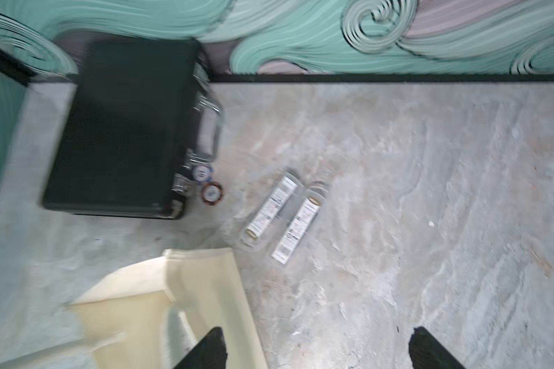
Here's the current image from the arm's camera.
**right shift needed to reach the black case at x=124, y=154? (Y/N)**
N.

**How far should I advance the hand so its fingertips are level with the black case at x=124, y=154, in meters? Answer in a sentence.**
The remaining forward travel before the fingers are even with the black case at x=124, y=154 is 0.303 m.

